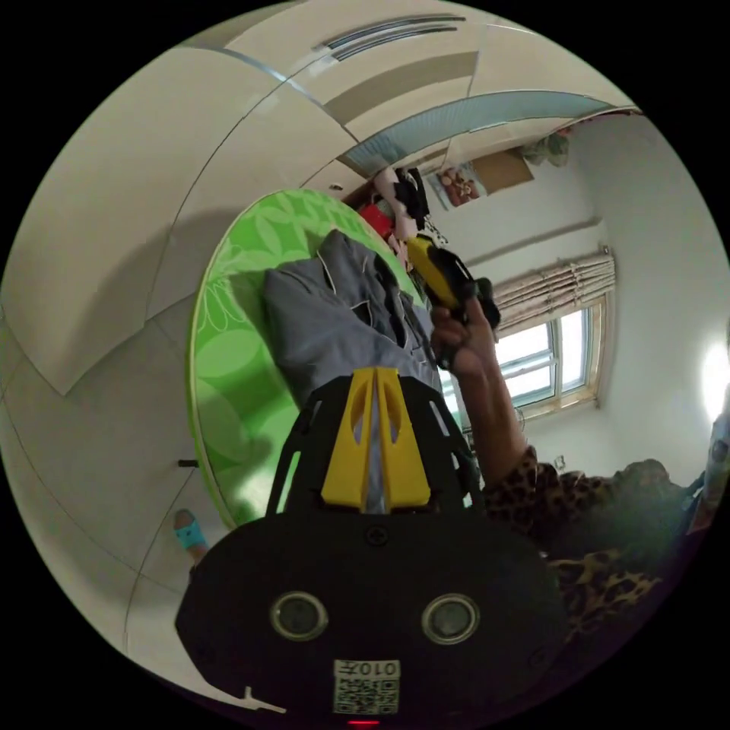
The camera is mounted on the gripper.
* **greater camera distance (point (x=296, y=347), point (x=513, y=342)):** Point (x=513, y=342).
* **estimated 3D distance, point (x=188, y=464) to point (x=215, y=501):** 0.906 m.
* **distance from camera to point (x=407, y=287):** 0.897 m.
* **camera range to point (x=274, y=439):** 0.174 m.
